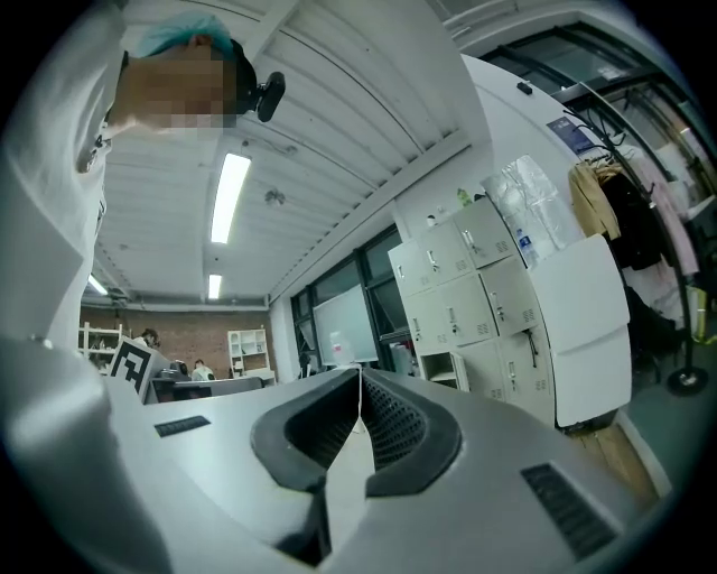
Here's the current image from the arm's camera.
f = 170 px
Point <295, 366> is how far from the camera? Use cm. 381 cm
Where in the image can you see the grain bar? I can't spot any grain bar.
